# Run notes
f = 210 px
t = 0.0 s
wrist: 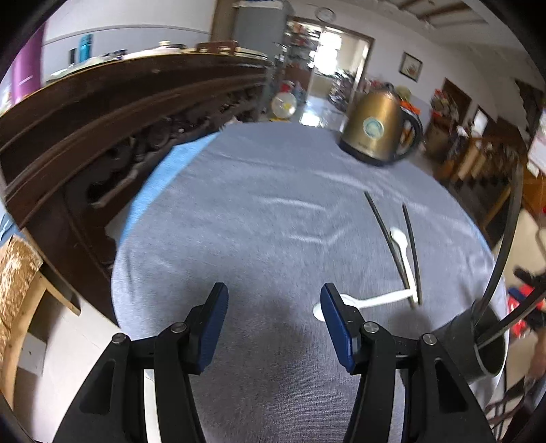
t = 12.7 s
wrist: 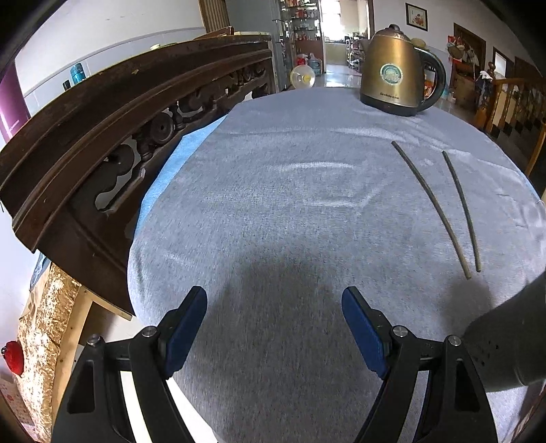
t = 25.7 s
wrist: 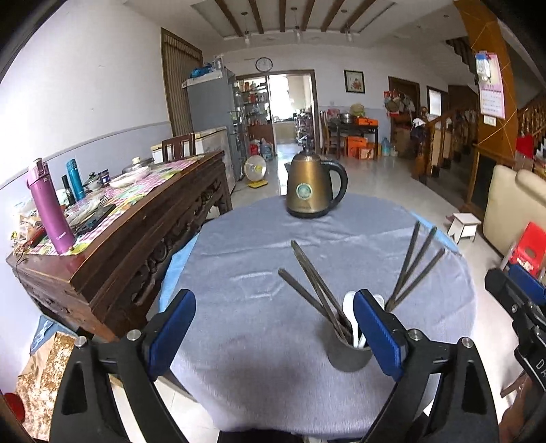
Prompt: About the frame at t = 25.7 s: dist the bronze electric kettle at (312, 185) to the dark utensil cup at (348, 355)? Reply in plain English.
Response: It comes to 21.1 inches.

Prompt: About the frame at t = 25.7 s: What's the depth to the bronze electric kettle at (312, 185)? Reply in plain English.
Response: Estimated at 26.1 inches.

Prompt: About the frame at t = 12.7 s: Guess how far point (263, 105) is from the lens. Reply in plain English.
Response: About 16.7 inches from the camera.

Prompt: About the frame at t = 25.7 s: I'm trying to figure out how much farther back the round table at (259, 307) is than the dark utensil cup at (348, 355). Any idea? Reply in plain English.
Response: I'd say 7.5 inches.

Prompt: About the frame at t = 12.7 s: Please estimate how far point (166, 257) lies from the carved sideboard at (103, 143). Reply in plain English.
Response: Just about 7.2 inches.

